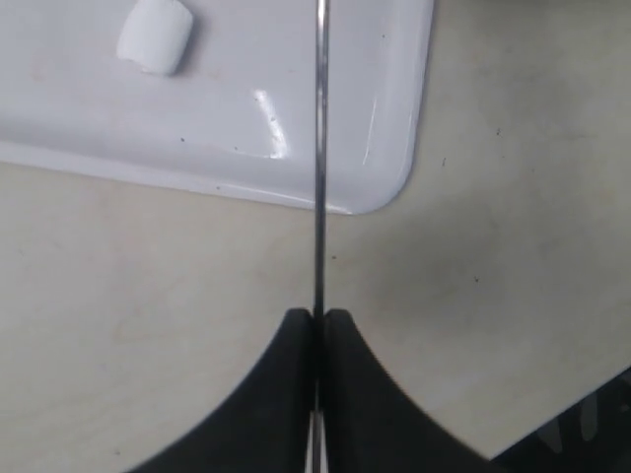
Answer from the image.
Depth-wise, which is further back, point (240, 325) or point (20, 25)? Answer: point (240, 325)
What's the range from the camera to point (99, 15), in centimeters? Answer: 18.3 centimetres
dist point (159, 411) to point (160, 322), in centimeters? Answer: 3.5 centimetres
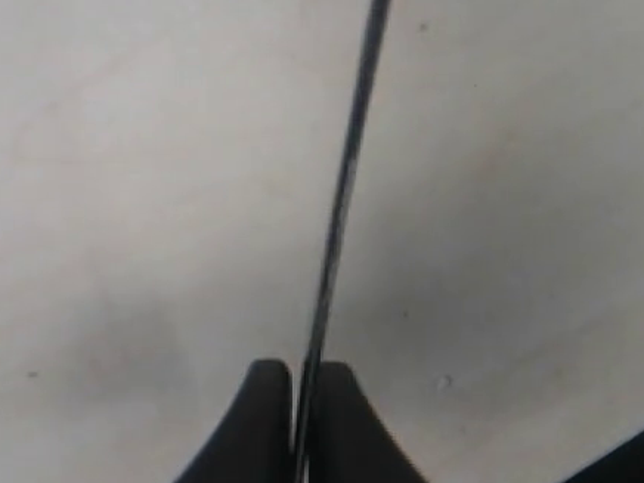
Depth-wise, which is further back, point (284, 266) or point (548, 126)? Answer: point (548, 126)
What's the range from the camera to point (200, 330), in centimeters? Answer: 16.2 centimetres
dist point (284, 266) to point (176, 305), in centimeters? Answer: 2.7 centimetres
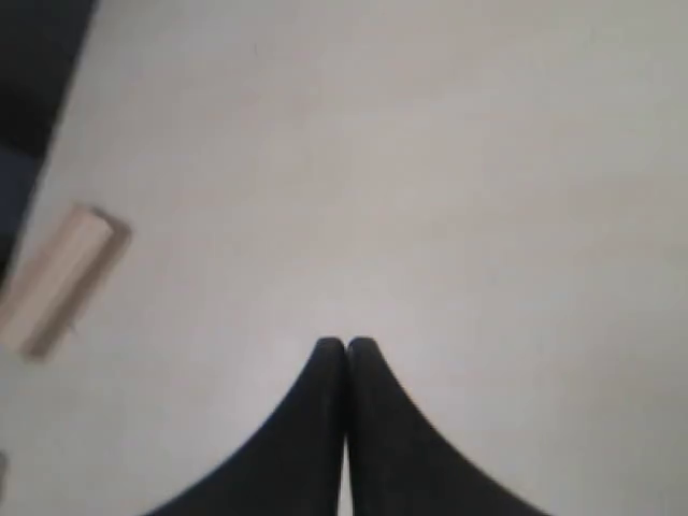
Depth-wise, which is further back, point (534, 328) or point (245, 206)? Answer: point (245, 206)
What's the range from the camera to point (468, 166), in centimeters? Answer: 29.9 centimetres
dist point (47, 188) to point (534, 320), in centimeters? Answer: 40.0 centimetres
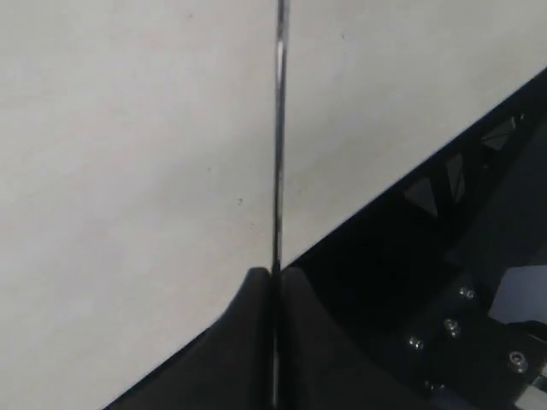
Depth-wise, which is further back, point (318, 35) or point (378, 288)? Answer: point (378, 288)
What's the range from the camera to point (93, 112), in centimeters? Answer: 17.3 centimetres
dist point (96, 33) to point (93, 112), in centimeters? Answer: 3.1 centimetres
